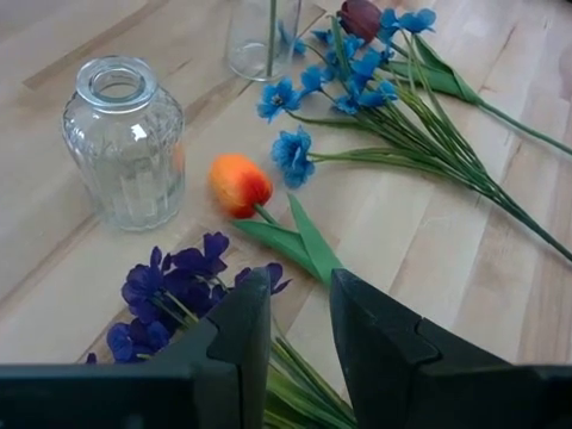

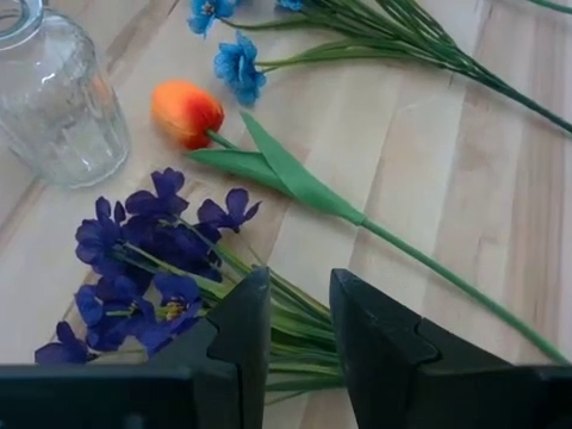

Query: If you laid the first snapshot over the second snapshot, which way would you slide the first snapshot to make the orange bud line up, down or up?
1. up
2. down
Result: 1
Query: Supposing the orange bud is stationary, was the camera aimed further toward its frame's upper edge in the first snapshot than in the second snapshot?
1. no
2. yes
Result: 2
